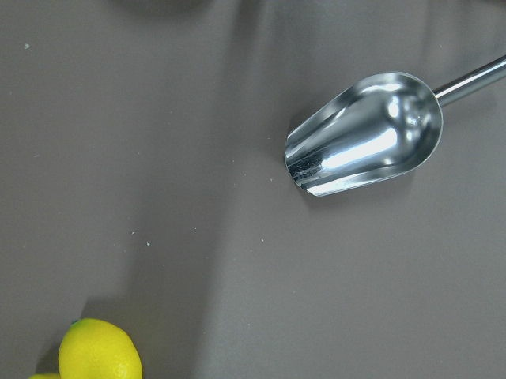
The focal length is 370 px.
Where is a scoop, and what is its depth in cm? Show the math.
Pixel: (380, 128)
Opposite edges: (383, 73), (415, 168)
Size in pixels = sqrt((415 - 383)**2 + (168 - 73)**2) = 100 px
True size ~ 9.3 cm
Depth = focal length * true size / size in pixels = 370 * 9.3 / 100 = 34.4 cm
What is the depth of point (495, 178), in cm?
37.2
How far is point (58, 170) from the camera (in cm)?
38.2
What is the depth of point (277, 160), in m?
0.378
